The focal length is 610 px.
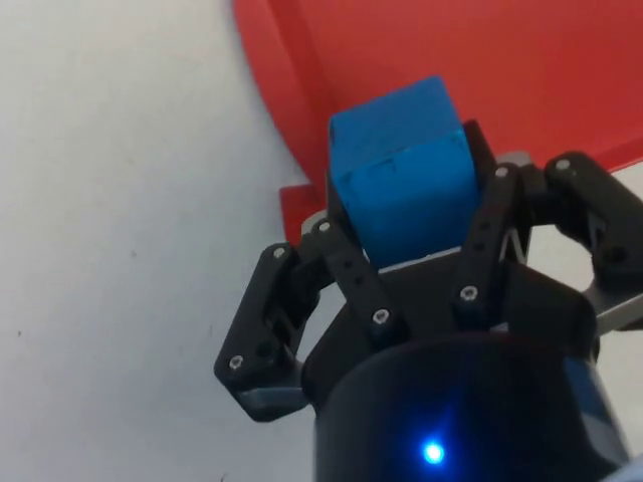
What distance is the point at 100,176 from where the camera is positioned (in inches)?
15.70

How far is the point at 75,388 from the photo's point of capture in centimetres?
50.7

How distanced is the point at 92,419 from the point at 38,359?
3.00 inches

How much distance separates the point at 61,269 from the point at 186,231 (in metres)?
0.096

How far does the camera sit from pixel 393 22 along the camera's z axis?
346 millimetres

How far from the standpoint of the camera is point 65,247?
1.410 ft

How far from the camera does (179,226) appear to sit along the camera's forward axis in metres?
0.424

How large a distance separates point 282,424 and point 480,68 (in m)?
0.341

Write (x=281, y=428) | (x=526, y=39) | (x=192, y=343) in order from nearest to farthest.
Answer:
(x=526, y=39), (x=192, y=343), (x=281, y=428)

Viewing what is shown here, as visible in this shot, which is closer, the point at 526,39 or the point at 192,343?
the point at 526,39

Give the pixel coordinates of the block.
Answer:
(404, 185)

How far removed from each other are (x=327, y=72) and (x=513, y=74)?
0.111 metres

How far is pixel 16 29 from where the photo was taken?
34.4cm

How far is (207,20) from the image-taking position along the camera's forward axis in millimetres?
345

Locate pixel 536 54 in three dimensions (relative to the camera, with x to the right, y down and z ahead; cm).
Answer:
(12.4, -11.5, 35.9)

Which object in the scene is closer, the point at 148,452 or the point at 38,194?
the point at 38,194

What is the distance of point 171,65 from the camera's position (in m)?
0.360

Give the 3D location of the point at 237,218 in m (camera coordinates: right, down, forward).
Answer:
(-0.059, -0.023, 0.422)
